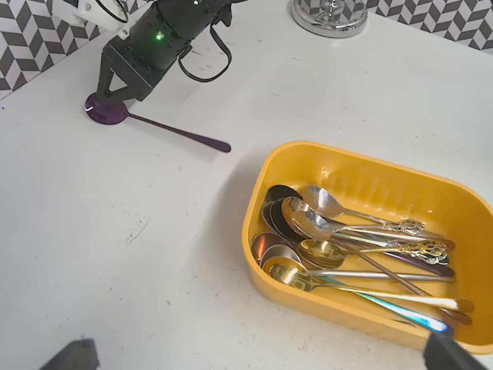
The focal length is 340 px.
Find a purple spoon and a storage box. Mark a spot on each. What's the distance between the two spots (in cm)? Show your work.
Purple spoon: at (108, 113), depth ≈ 47.3 cm
Storage box: at (383, 189), depth ≈ 39.4 cm
Gap in the image plane ≈ 35.2 cm
Depth gap = 47.3 − 39.4 = 7.9 cm
Straight-line distance = √(gap in the image plane² + depth gap²) = √(35.2² + 7.9²) = 36.1 cm
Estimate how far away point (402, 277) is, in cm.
35.7
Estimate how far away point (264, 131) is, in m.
0.477
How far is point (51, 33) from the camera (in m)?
0.529
